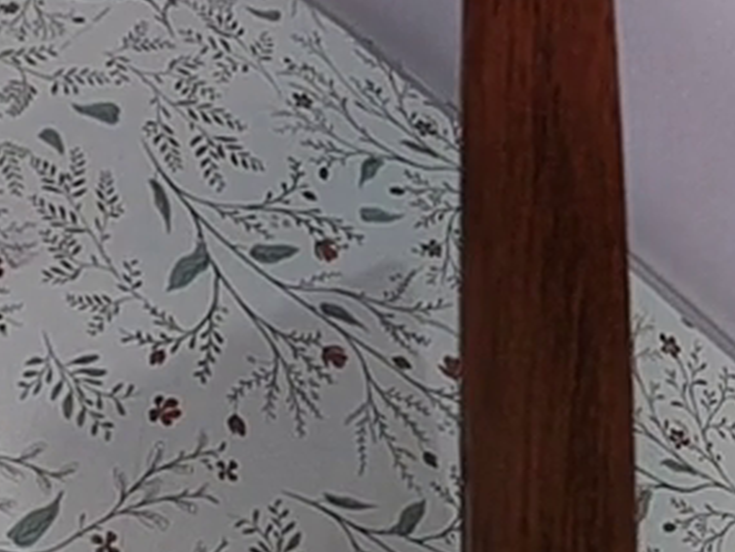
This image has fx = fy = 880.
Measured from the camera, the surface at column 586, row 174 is 93 mm away.
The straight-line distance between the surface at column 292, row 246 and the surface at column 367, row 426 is 123 mm.
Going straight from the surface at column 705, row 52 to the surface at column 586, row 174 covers 500 mm.
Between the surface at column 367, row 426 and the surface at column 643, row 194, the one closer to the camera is the surface at column 367, row 426.
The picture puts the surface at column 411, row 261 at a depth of 563 mm.
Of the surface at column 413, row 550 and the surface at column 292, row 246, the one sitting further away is the surface at column 292, row 246.
